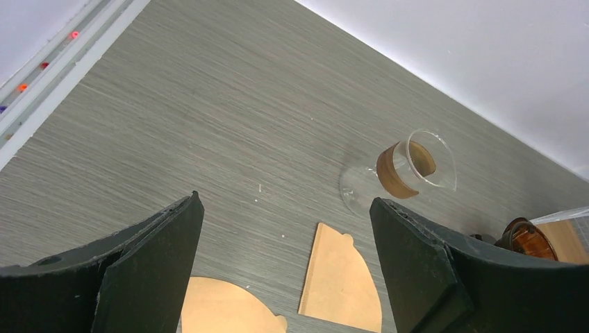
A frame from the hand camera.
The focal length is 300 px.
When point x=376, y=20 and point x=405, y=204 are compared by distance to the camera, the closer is point x=405, y=204.
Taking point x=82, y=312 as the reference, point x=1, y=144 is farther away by 23 centimeters.
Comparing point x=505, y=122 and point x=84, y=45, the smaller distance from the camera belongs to point x=84, y=45.
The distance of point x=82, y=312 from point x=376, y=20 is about 62 centimeters.
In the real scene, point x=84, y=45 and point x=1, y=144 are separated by 15 centimeters, point to point.
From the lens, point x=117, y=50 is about 38 centimeters away.
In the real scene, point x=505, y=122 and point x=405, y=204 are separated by 39 centimeters, point to point.
